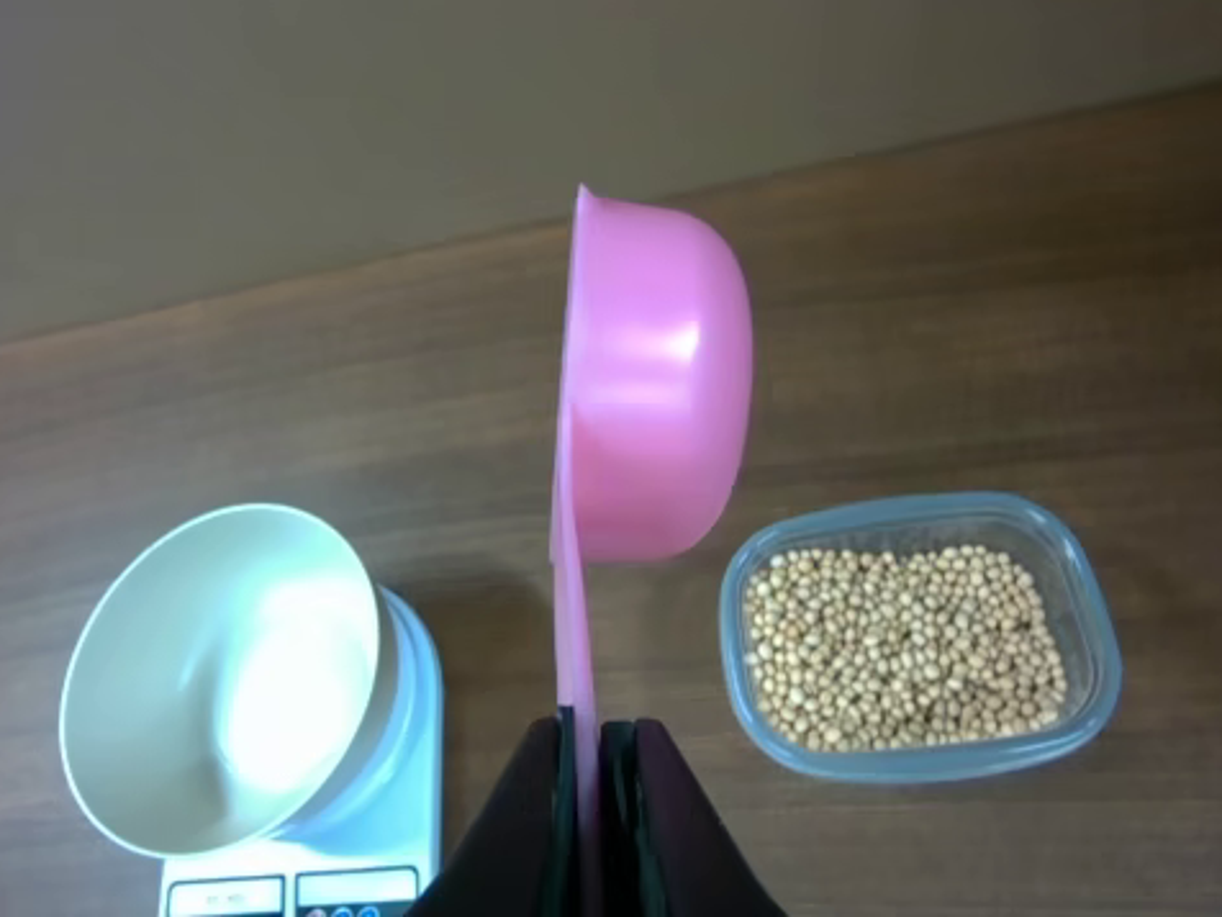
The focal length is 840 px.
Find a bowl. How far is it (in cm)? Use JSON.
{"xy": [907, 522], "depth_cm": 38.7}
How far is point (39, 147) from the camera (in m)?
0.531
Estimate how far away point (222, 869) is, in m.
0.430
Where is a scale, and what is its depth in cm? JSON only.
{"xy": [355, 866], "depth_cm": 41.6}
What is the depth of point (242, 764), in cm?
43.9
